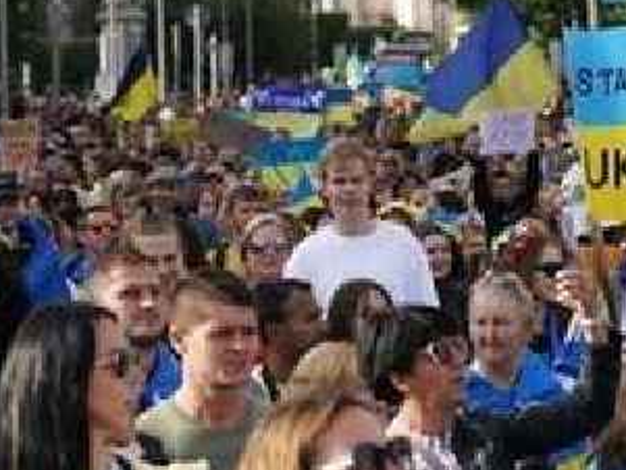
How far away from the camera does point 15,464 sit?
616 centimetres

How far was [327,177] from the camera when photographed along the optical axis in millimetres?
12327

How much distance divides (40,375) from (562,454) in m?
3.78

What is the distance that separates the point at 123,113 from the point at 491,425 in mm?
30526

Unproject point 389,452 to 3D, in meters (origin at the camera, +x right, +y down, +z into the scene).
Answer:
(0.13, 0.36, 5.69)

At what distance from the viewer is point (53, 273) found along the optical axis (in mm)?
13148

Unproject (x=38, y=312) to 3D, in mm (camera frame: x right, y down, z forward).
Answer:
(-512, 145, 6361)

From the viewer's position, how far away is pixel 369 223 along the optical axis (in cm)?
1236

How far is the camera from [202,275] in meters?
8.08

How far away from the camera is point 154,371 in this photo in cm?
961

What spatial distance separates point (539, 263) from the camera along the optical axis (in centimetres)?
1510

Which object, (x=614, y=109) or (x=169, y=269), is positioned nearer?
(x=169, y=269)

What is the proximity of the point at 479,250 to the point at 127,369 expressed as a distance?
10.6m

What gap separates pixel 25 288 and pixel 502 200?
9350 mm

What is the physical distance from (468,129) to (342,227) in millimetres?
15997

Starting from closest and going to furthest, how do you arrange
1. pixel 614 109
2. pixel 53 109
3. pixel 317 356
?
pixel 317 356, pixel 614 109, pixel 53 109

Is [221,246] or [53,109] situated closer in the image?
[221,246]

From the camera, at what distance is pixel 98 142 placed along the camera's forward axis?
41.7m

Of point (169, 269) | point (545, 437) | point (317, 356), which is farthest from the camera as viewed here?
point (169, 269)

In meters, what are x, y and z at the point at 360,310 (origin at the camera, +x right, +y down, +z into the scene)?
(0.12, 0.20, 8.77)

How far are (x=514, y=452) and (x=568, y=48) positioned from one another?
577 cm

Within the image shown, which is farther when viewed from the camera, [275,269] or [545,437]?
[275,269]

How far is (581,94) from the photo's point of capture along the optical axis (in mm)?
13773
